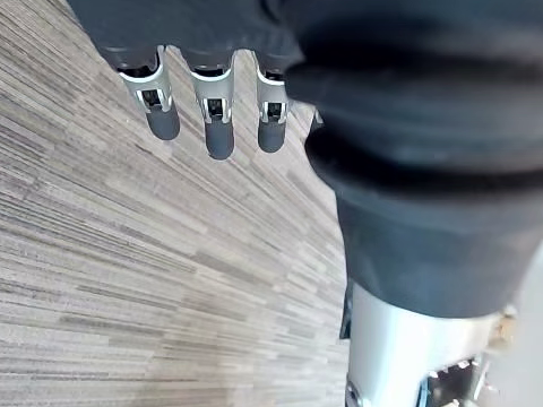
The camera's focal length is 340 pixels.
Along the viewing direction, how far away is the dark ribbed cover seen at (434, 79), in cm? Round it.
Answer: 5 cm.
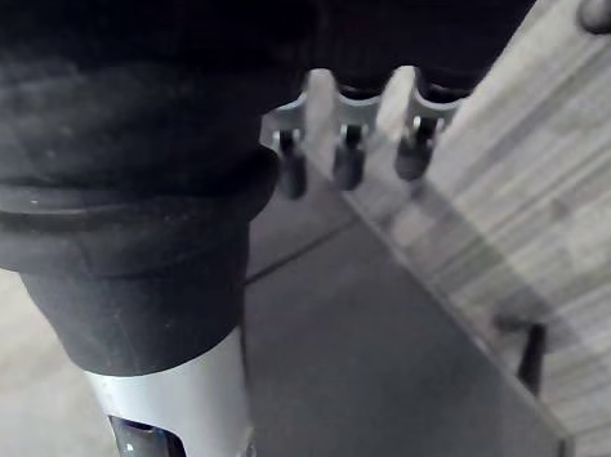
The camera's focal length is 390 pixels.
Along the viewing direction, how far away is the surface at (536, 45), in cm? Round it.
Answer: 53 cm.
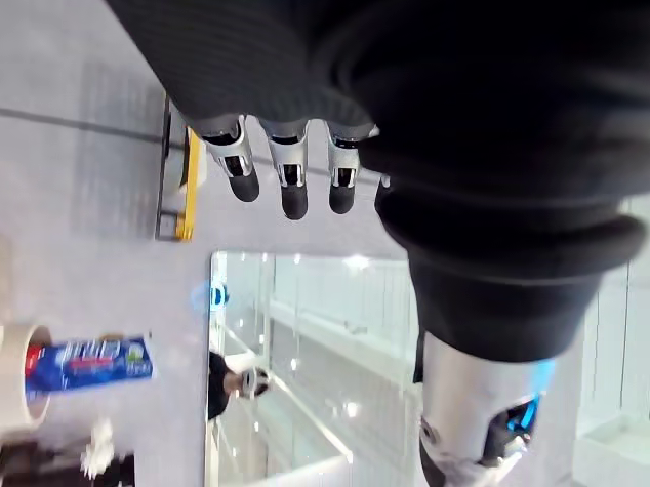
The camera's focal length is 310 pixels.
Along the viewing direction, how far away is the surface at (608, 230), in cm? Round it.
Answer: 6 cm.
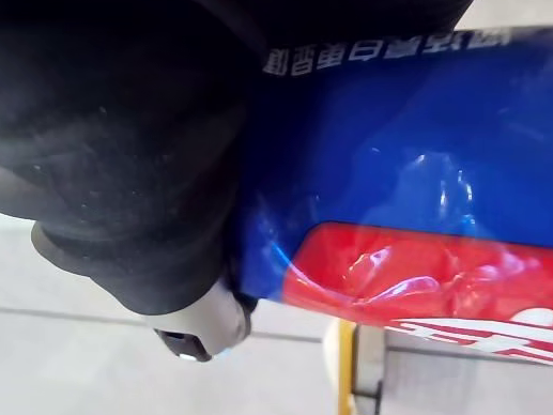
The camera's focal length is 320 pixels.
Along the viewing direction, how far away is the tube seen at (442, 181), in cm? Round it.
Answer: 7 cm.
